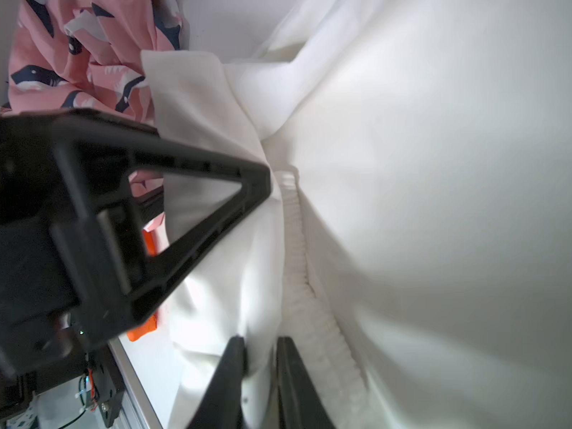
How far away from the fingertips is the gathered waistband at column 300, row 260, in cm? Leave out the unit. 5
